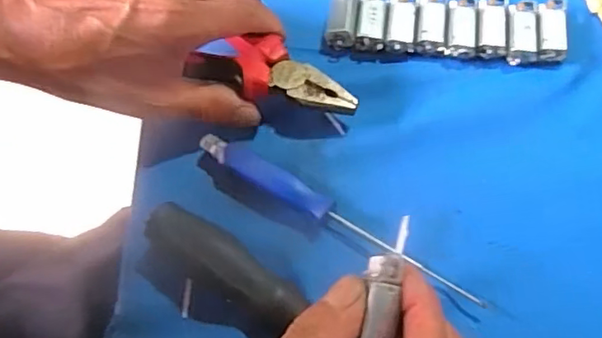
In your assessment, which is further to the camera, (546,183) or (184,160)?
(184,160)

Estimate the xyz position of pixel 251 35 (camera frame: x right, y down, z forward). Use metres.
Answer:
(-0.029, -0.082, 0.359)

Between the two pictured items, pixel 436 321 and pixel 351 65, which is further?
pixel 351 65

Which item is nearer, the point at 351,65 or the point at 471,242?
the point at 471,242

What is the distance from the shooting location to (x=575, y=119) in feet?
1.126

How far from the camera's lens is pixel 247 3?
13.45 inches

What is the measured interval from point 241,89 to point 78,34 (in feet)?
0.303

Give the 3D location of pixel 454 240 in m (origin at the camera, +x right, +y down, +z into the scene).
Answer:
(0.092, 0.043, 0.324)

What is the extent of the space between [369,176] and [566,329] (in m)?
0.146

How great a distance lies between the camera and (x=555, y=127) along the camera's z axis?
34.2cm

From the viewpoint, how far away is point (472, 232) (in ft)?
1.063

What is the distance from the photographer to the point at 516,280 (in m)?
0.310

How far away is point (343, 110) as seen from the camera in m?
0.347

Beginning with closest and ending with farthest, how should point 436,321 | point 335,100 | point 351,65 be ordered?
1. point 436,321
2. point 335,100
3. point 351,65

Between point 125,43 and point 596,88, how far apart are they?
290mm

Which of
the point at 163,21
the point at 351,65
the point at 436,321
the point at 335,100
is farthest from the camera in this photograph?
the point at 351,65

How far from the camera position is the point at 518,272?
1.022 feet

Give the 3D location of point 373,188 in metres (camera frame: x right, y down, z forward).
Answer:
(0.046, 0.012, 0.343)

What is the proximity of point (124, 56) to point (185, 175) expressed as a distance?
0.267 feet

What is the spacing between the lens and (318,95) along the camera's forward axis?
347mm

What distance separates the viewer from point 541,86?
35.6 cm

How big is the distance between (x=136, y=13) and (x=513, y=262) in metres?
0.251

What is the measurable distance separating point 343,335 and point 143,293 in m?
0.148
